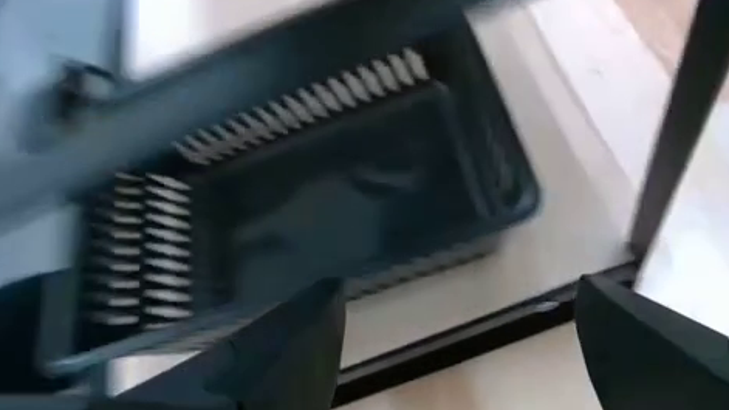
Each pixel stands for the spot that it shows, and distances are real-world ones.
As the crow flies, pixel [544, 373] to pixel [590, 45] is 6.8 inches.
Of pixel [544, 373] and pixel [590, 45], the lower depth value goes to pixel [544, 373].
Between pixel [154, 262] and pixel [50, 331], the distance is 1.8 inches.
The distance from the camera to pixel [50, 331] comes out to 7.2 inches.
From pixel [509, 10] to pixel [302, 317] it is 10.4 inches.
